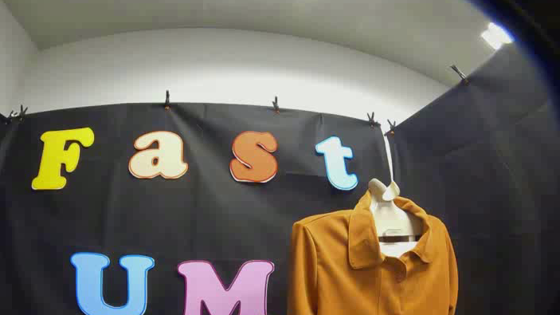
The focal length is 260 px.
Query: What distance is the orange-brown shirt near (x=366, y=289) from the camera at? Report lengths in centimeters. Digits only.
Result: 41.1
Query: From this vantage point, how far off is the spot at pixel (x=92, y=118)? Report lengths in centimeters. Digits only.
Result: 98.1
Query: What distance is the spot at pixel (x=312, y=73) from the camera at? Report lengths in centimeters. Digits only.
Result: 160.1
Query: Measure the straight-line distance from the orange-brown shirt near (x=366, y=289) to the spot at pixel (x=312, y=73). Report lengths in centimeters. Digits only.
Result: 147.8
Query: Say the depth of the spot at pixel (x=35, y=173). Report lengths in centimeters. Digits only.
Result: 75.4
